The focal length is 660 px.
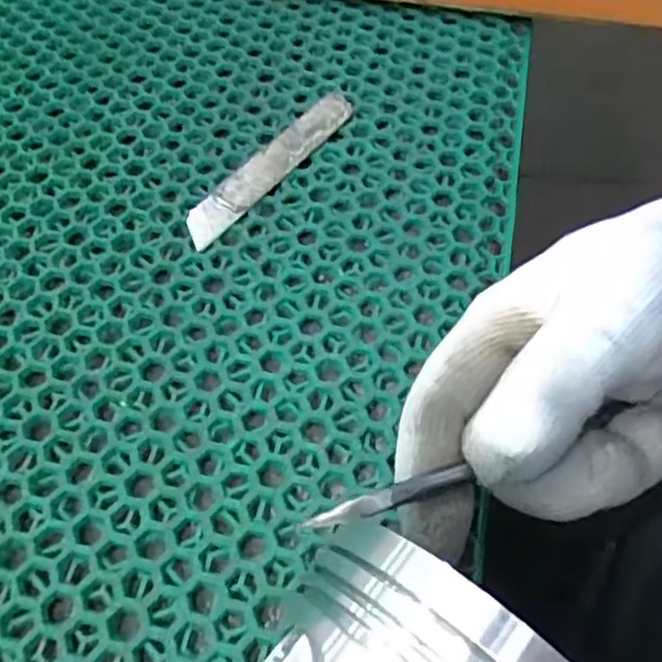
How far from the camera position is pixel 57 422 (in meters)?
0.232

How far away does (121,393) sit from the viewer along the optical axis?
9.37 inches

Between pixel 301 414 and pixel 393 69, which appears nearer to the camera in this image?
pixel 301 414

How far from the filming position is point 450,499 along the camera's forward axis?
178 millimetres

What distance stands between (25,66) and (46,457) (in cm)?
21.4

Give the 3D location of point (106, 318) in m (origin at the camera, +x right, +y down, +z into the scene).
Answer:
(-0.086, -0.005, 0.253)

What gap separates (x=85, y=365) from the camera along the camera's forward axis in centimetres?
24.3

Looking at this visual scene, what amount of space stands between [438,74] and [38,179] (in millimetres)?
191

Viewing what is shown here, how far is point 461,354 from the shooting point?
0.631ft

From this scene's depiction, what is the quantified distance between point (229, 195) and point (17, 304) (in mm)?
95

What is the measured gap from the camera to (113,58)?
0.334 meters

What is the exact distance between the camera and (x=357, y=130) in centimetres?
30.3

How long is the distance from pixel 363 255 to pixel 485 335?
0.276 feet

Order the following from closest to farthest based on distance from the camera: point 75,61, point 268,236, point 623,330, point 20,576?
point 623,330, point 20,576, point 268,236, point 75,61

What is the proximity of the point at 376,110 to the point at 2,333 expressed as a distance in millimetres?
188

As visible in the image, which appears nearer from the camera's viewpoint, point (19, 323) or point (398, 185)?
point (19, 323)

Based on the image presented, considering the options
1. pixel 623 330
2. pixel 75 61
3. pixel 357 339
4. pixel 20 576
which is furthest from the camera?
pixel 75 61

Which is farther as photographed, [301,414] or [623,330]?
[301,414]

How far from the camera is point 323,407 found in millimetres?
233

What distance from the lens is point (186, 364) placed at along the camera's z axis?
24.5 cm

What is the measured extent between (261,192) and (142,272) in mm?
61

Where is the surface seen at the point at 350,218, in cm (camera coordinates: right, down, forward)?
(0.8, -4.7, 27.5)

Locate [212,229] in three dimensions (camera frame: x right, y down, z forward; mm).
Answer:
(-49, -42, 274)
